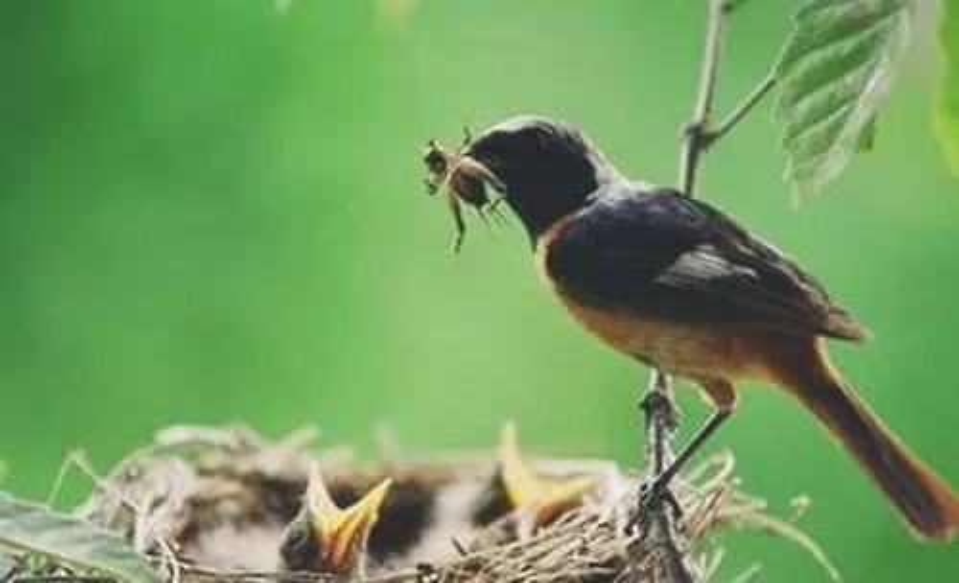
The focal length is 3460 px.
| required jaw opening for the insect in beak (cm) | 1.4 |
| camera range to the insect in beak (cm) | 78.2 |
